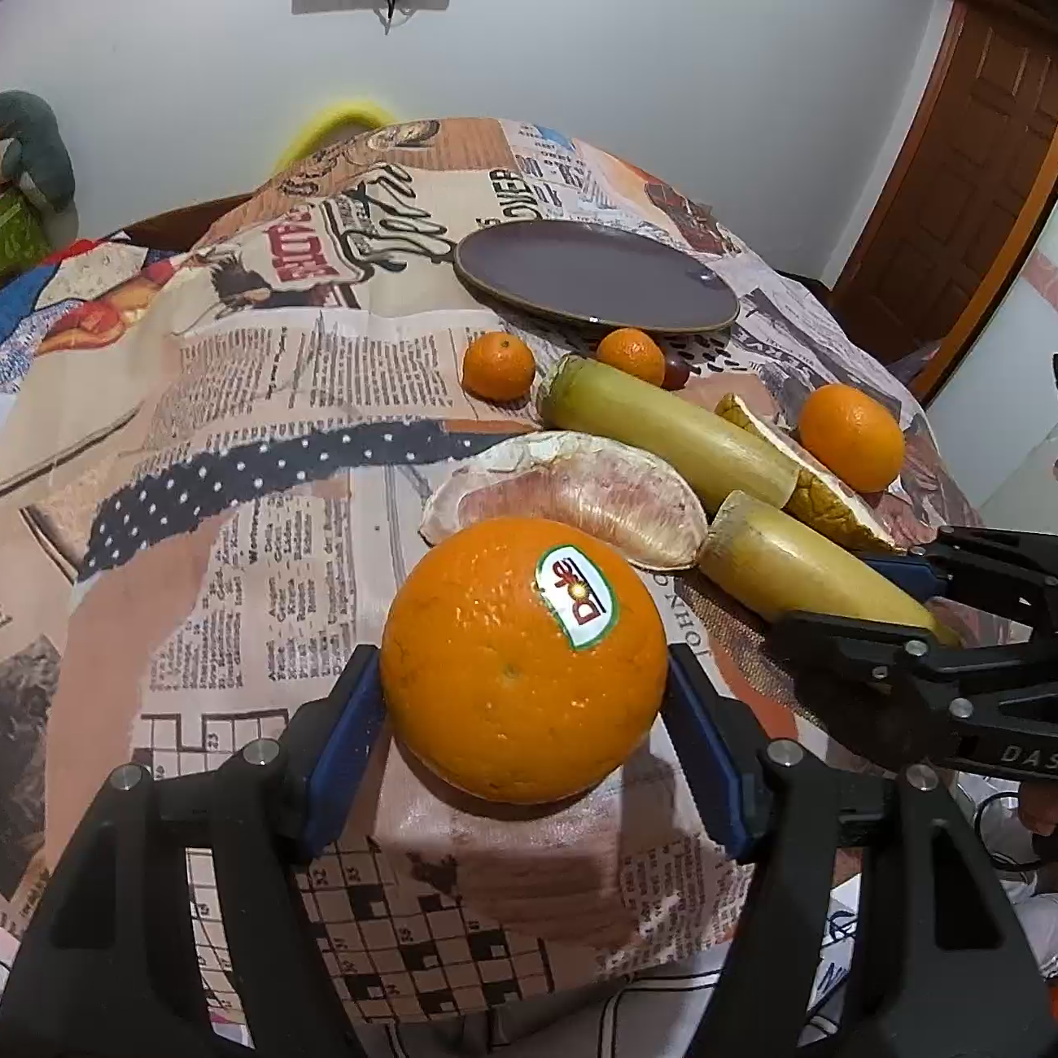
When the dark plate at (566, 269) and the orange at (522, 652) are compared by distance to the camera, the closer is the orange.
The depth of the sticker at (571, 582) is 9.6 centimetres.
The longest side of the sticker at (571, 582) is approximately 2.0 centimetres.
